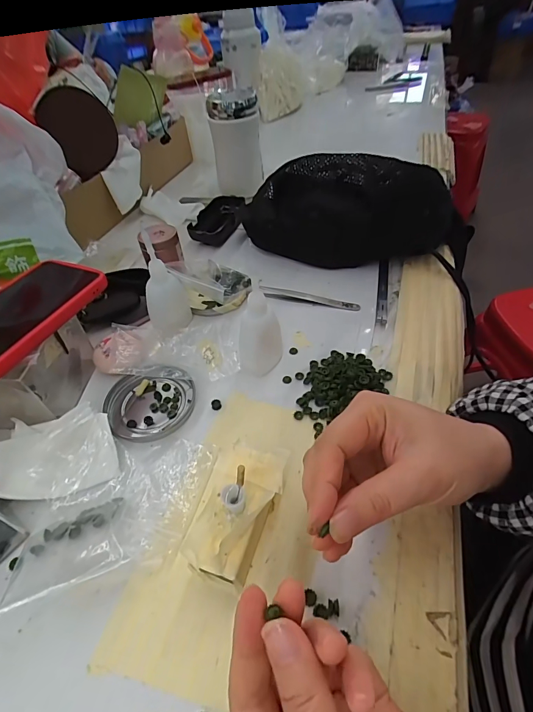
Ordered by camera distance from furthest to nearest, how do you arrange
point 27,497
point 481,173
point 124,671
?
point 481,173 > point 27,497 > point 124,671

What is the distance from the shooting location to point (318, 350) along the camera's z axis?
360 mm

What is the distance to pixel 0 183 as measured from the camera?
1.260 ft

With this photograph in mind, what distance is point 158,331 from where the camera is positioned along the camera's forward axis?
375mm

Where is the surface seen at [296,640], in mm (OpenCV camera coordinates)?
(12, 114, 145)

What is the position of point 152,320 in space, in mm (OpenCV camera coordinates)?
(-119, -37, 377)

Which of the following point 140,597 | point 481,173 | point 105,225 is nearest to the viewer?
point 140,597

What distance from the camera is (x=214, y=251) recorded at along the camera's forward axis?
20.22 inches

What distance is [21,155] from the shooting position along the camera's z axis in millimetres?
405

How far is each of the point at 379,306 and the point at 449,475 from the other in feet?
0.762

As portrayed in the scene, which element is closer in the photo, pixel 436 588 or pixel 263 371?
pixel 436 588

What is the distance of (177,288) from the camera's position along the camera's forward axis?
37.4 cm

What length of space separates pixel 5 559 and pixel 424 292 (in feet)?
1.457

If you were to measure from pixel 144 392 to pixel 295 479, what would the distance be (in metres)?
0.162

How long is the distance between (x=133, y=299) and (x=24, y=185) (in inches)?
6.74

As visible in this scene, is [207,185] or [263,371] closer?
[263,371]

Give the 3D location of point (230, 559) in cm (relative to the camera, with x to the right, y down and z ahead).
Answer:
(-2.1, 11.7, 20.9)

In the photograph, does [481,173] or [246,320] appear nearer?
[246,320]

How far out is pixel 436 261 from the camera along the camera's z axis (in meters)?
0.427

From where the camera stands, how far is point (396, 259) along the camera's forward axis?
0.446 m

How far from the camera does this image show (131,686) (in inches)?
7.85

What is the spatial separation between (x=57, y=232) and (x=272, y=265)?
260 mm

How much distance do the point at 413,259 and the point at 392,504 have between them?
347mm
